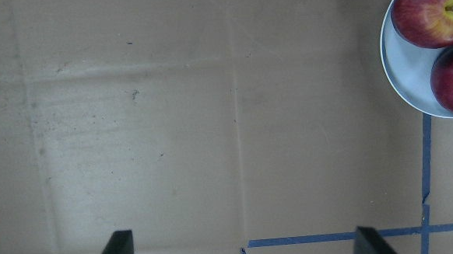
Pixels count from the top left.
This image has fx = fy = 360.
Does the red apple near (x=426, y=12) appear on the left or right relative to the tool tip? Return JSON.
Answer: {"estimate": "right"}
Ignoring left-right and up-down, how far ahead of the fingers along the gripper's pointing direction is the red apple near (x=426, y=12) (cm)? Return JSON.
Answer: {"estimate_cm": 21.3}
